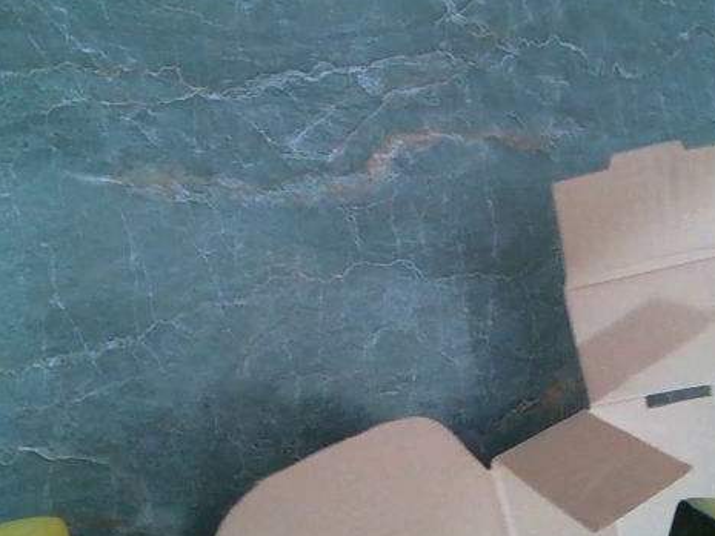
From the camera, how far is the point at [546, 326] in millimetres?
236
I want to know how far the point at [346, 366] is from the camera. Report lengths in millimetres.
203
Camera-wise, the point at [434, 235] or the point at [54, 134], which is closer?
point at [54, 134]
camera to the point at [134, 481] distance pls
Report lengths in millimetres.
174
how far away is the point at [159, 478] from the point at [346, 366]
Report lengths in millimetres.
68
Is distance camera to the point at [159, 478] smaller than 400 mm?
Yep
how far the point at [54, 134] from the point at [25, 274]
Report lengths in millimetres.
41
